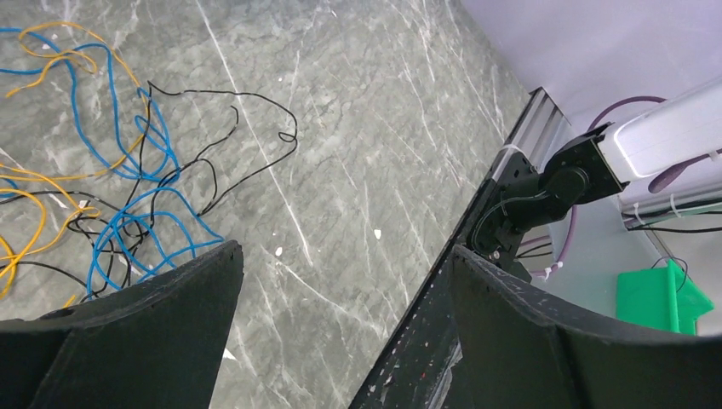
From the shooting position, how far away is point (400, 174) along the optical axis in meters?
0.415

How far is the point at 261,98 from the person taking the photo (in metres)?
0.348

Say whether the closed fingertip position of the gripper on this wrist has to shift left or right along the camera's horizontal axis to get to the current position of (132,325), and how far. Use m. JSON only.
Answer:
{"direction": "left", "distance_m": 0.042}

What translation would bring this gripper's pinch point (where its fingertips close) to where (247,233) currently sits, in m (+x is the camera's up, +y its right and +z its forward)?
(-0.004, -0.088, 0.156)

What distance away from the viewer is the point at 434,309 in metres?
0.386

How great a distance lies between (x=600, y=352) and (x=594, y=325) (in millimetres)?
16

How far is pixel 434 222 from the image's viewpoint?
0.422 m

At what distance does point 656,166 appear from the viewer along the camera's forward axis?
1.074 feet

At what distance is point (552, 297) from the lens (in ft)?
0.302

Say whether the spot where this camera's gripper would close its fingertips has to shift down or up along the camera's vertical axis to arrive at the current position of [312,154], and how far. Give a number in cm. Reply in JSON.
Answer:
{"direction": "up", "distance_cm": 6.8}

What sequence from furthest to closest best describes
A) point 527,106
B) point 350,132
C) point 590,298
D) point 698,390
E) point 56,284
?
point 527,106
point 590,298
point 350,132
point 56,284
point 698,390

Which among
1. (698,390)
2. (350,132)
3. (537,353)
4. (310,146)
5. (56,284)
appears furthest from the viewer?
(350,132)

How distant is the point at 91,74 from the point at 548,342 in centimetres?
34.0

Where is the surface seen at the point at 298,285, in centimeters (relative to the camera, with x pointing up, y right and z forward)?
(-6.7, -5.3, 31.7)

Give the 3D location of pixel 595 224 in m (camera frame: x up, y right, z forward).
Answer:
(-0.030, 0.398, 0.616)

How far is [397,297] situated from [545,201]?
0.205 metres

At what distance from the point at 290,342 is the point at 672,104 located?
0.376 meters

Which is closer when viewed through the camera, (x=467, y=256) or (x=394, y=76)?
(x=467, y=256)

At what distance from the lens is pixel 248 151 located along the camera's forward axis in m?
0.326

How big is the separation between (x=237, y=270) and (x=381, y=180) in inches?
10.66

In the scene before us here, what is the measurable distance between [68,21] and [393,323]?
369mm

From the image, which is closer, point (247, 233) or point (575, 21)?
point (247, 233)

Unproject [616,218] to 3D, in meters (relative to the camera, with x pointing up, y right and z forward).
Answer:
(-0.021, 0.470, 0.666)

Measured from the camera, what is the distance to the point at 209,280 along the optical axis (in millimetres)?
115

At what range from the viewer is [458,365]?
376 mm

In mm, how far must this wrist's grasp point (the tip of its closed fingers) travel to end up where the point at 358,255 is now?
210

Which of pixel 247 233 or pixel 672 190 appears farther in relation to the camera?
pixel 672 190
